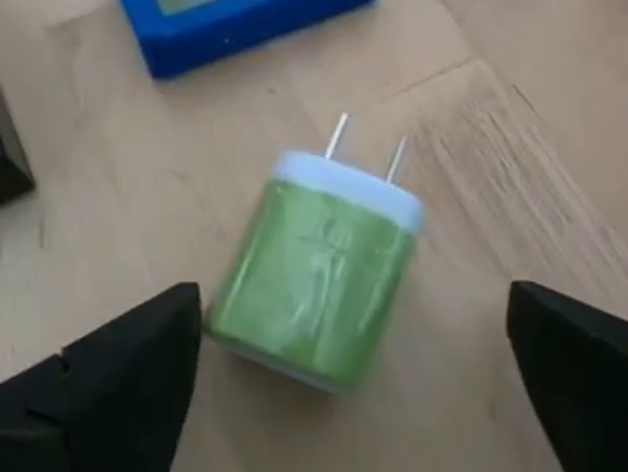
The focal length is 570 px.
Question: Does the surface at (350,25) sit beyond the 300 millimeters mark from the camera?
Answer: Nope

Question: ok so the surface at (488,439) and the surface at (590,48), which one is further away from the camera in this shot
Answer: surface at (590,48)

Question: The surface at (240,132) is less than 90 millimeters from camera, true?
Answer: Nope

